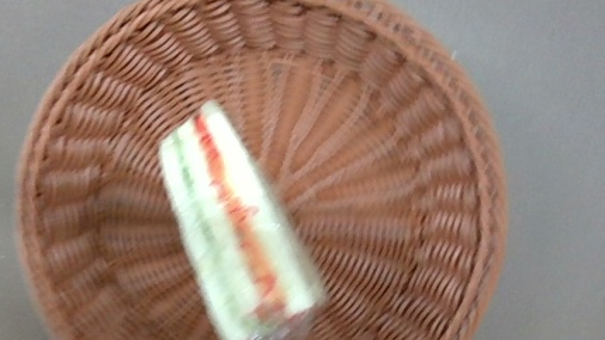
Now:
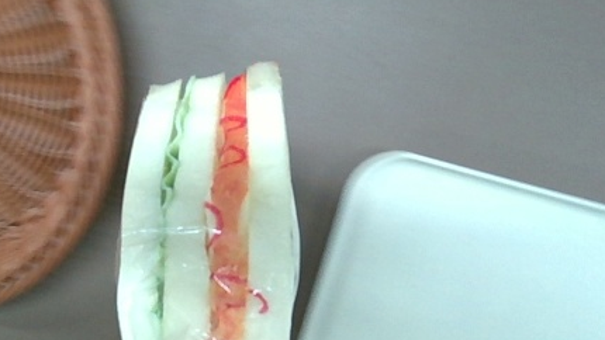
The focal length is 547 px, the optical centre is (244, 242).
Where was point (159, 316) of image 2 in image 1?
out of view
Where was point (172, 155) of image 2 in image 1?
out of view
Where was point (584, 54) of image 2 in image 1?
out of view
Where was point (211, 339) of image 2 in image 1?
out of view
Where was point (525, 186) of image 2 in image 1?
out of view
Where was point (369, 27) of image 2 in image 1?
out of view
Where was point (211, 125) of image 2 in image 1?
out of view
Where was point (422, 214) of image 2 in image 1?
out of view
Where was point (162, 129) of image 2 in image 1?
out of view
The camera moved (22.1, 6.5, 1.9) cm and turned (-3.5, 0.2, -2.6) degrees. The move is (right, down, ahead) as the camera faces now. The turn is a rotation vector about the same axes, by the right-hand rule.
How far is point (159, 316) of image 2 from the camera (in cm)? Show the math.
In image 1: out of view, so can't triangulate
Estimated depth ≈ 14.6 cm
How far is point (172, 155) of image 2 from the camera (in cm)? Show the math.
In image 1: out of view, so can't triangulate
Estimated depth ≈ 17.1 cm
